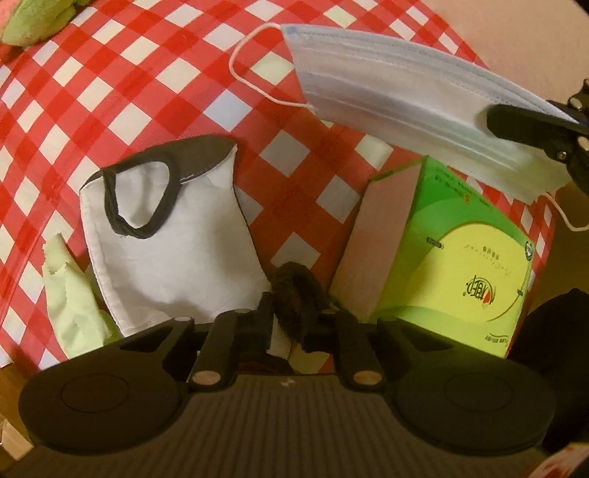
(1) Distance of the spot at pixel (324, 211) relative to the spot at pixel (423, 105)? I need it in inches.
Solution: The distance is about 3.9 inches.
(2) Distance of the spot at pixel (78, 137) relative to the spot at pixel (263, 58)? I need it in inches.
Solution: The distance is about 6.4 inches.
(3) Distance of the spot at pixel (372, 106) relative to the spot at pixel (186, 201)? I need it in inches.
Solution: The distance is about 5.2 inches.
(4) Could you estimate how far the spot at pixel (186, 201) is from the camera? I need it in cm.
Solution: Approximately 16.4 centimetres.
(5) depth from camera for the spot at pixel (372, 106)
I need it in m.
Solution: The camera is 0.154 metres from the spot at pixel (372, 106).
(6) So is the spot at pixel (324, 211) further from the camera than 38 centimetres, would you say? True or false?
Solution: false
